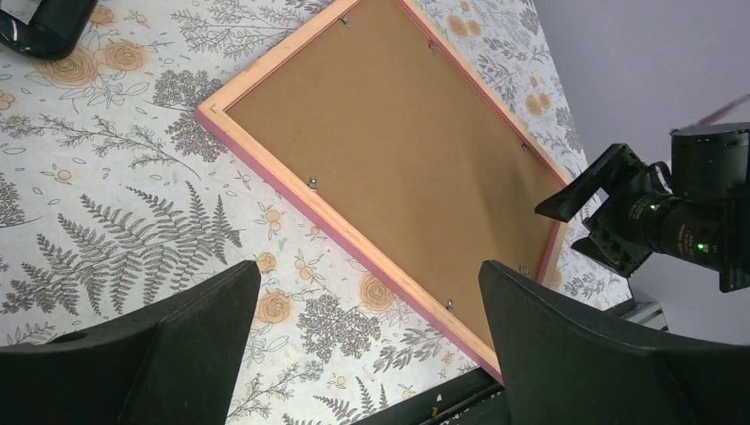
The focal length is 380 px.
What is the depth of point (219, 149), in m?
0.341
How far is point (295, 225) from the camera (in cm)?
36.0
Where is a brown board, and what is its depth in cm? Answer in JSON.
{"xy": [368, 112], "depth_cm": 43.3}
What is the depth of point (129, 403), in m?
0.069
